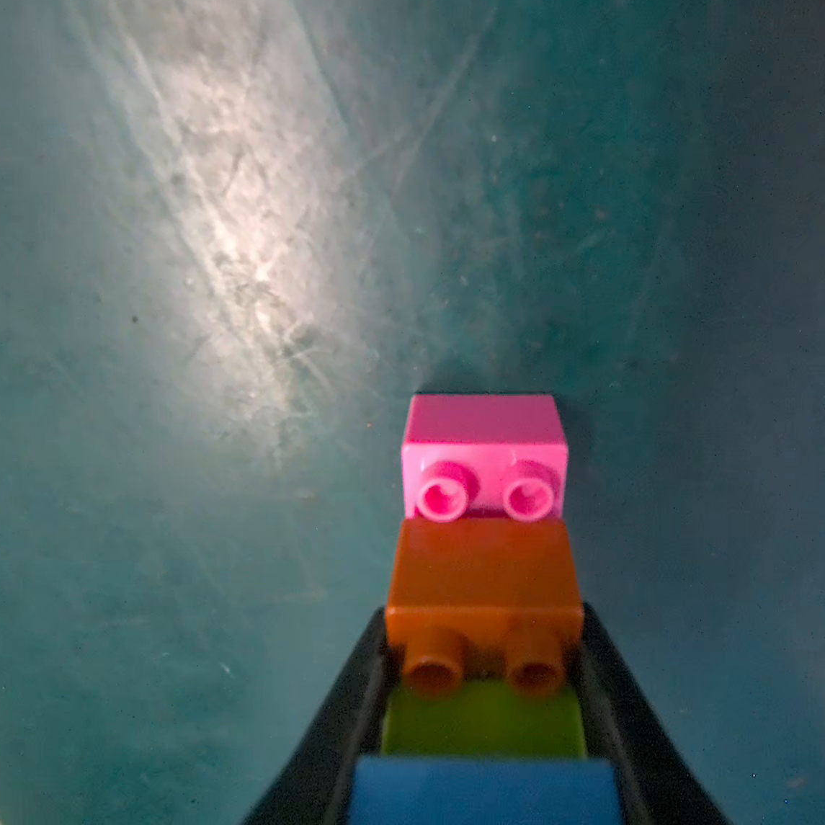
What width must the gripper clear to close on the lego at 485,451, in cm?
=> 3.1cm
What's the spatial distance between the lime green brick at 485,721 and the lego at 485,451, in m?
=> 0.039m
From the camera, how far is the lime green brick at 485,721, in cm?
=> 7.3cm
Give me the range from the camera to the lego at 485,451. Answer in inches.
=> 3.5in
